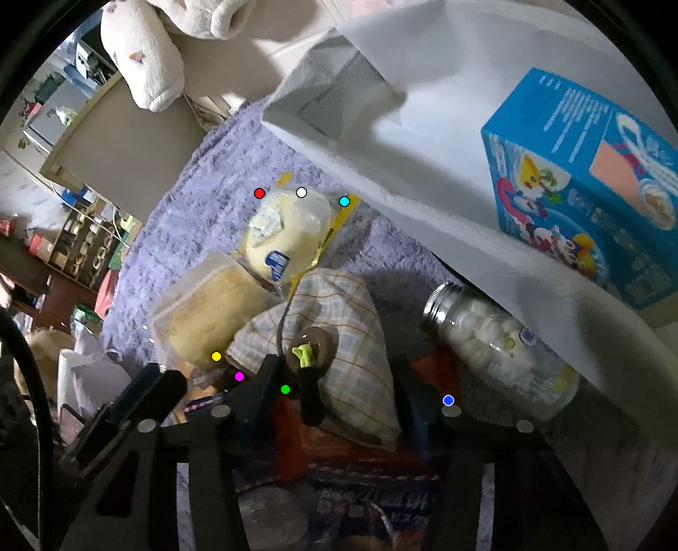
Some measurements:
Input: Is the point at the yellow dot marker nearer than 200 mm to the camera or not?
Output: Yes.
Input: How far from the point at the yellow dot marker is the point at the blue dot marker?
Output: Around 151 mm.
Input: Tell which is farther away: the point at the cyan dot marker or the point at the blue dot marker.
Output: The point at the cyan dot marker.
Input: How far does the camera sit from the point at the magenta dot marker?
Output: Around 183 mm.
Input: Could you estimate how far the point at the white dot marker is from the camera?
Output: Around 176 mm.
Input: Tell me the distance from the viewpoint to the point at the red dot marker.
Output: Around 268 mm.
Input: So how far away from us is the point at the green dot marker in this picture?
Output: Around 111 mm.
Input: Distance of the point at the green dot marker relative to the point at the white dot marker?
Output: Around 134 mm.
